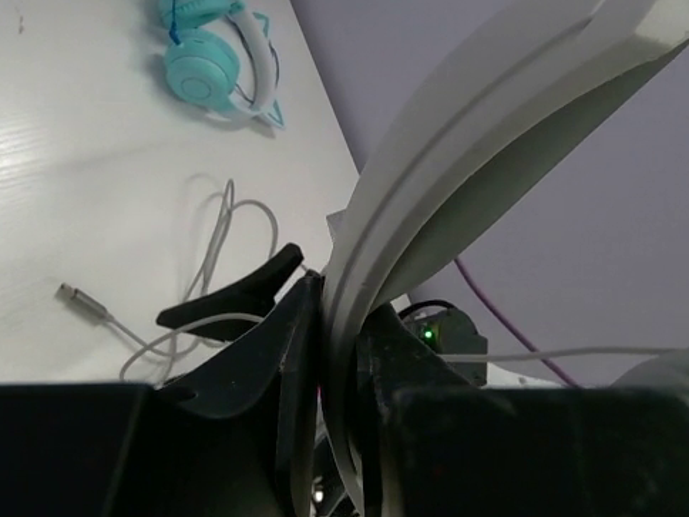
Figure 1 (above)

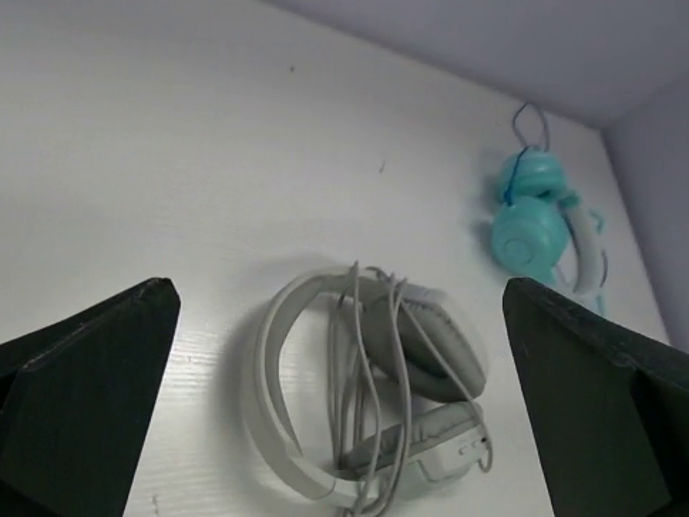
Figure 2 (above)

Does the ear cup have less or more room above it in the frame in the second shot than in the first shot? More.
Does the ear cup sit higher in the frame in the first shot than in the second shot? Yes.
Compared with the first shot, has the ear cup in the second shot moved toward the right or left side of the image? Right.
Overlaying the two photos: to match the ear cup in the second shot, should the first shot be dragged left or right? Right.
